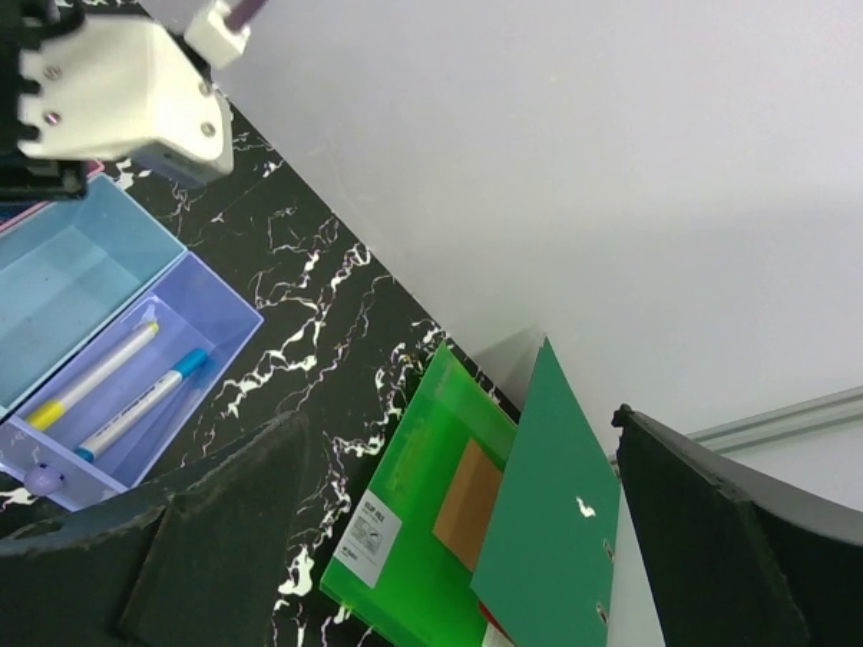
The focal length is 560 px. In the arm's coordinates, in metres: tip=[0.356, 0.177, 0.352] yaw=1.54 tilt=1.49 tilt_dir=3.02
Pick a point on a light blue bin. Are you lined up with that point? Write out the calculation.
Light blue bin: at (78, 258)
Going straight down, the gripper lands at: (74, 592)
Offset right in the picture ≈ -0.075 m
Offset up in the picture ≈ 0.222 m
Picture right, in the arm's axes = (cos(yaw), sin(yaw)) = (cos(1.54), sin(1.54)) = (0.031, 1.000)
Picture up, in the arm's axes = (-sin(yaw), cos(yaw)) = (-1.000, 0.031)
Move = offset right × picture right + offset up × picture up = -0.075 × (0.031, 1.000) + 0.222 × (-1.000, 0.031) = (-0.224, -0.068) m
Target = tip + move = (0.356, 0.177) + (-0.224, -0.068) = (0.132, 0.109) m
Distance to move = √((-0.224)² + (-0.068)²) = 0.234 m
Lined up (within 0.02 m)? 0.234 ≥ 0.02, so no
